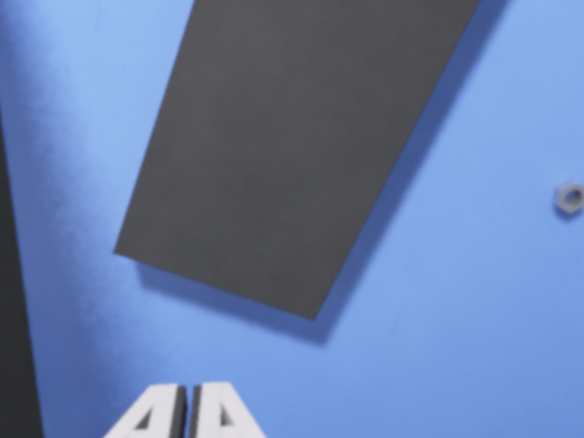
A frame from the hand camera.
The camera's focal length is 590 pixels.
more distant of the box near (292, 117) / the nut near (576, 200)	The nut.
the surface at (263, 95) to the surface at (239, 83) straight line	13 mm.
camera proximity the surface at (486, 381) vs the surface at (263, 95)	The surface at (263, 95).
